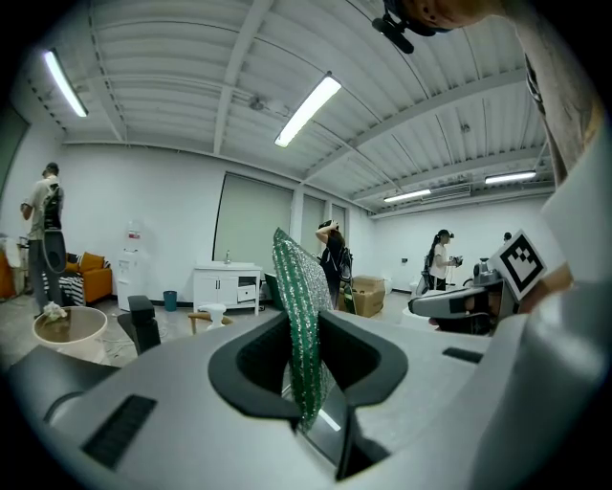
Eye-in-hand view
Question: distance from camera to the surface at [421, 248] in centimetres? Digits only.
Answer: 362

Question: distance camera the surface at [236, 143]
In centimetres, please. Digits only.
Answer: 214

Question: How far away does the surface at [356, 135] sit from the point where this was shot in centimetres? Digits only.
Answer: 192

